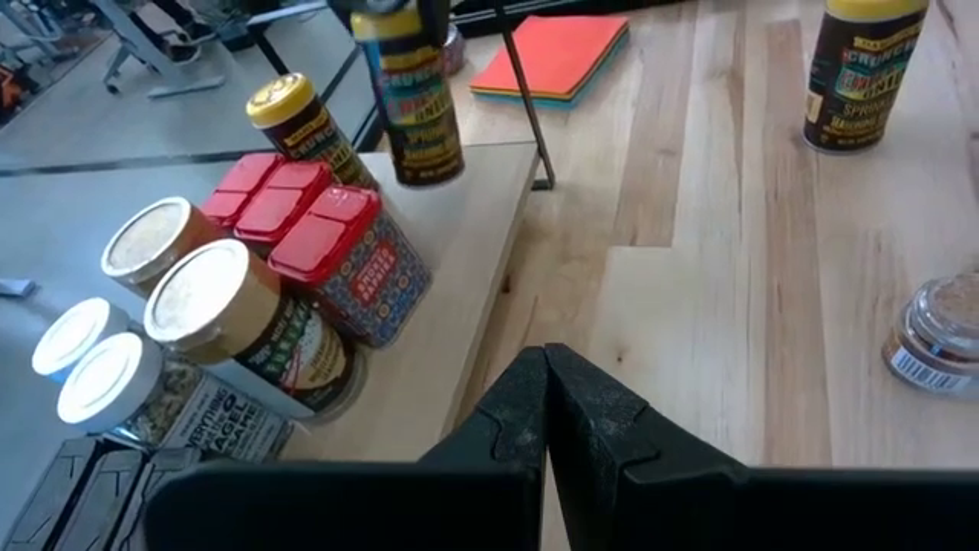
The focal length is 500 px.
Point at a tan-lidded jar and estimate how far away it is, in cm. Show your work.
Position in the image: (169, 228)
Endpoints: (114, 277), (198, 209)
Size in the image = √((198 − 114)² + (277 − 209)²) = 108 px
Actual size ≈ 5.5 cm
Depth = focal length × actual size / size in the image = 500 × 5.5 / 108 = 25.5 cm
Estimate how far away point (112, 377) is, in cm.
22.1
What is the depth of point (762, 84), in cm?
41.0
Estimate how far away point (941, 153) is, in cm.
32.1
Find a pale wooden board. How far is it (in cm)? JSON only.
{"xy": [461, 215], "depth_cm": 36.8}
